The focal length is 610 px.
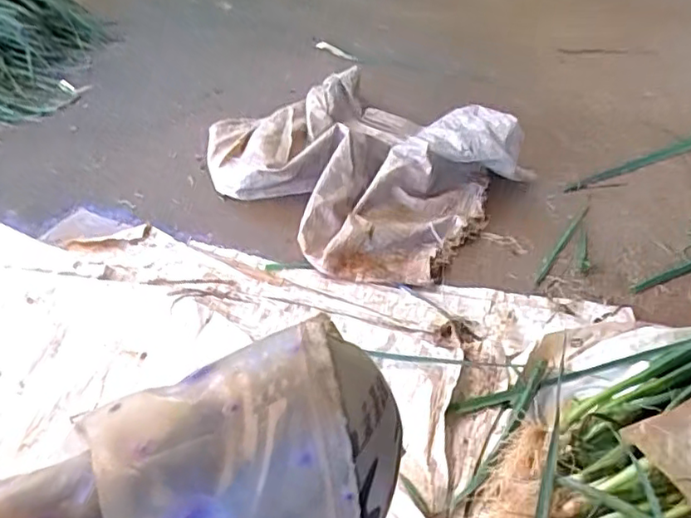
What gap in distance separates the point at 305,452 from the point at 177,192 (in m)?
0.941

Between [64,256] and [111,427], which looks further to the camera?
[64,256]

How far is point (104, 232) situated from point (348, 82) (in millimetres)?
545

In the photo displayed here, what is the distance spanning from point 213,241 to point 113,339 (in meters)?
0.247

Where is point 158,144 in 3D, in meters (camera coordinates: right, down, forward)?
(-0.393, -0.240, 1.293)

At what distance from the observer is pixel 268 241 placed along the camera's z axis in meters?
1.072

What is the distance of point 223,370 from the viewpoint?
1.080 feet

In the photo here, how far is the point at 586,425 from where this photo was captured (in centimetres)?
65.6

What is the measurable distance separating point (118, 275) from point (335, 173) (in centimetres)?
39.2

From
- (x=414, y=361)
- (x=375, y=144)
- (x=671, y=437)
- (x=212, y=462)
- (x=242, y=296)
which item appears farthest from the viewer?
(x=375, y=144)

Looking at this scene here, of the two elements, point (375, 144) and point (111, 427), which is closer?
point (111, 427)

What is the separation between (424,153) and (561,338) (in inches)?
14.46

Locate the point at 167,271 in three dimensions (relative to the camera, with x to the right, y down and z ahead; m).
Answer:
(-0.292, 0.020, 1.010)

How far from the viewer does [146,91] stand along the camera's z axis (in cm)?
147.3

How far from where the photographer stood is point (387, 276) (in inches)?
37.93

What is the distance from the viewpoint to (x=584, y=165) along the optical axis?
1.158 metres

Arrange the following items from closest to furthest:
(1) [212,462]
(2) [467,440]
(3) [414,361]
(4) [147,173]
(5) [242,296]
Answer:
(1) [212,462]
(2) [467,440]
(3) [414,361]
(5) [242,296]
(4) [147,173]

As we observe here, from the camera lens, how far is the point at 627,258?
97.8 cm

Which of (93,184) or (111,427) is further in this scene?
(93,184)

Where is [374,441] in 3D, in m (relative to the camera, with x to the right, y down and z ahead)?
(0.015, 0.094, 0.316)

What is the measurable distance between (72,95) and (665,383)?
1.390 m

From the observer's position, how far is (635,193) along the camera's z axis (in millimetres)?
1071

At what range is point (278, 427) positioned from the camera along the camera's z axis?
0.305 metres
